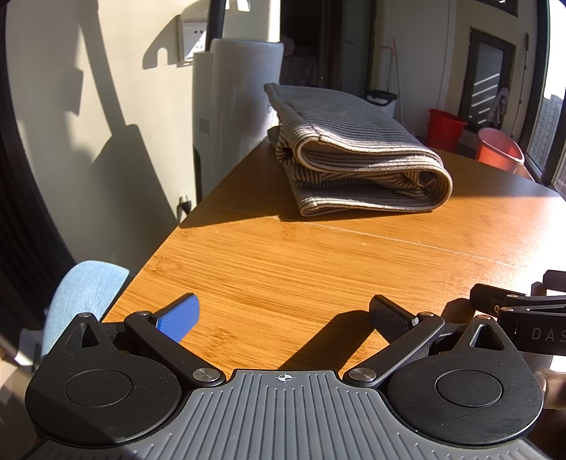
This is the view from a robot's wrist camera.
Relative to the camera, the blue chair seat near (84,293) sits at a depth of 170 millimetres.
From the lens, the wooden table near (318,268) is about 195 millimetres away.
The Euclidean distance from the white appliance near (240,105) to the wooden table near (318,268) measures 276 millimetres.
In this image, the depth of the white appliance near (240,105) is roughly 350 millimetres.
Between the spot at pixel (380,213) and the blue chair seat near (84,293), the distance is 277 millimetres.
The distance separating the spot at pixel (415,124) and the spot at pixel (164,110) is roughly 2101 millimetres.
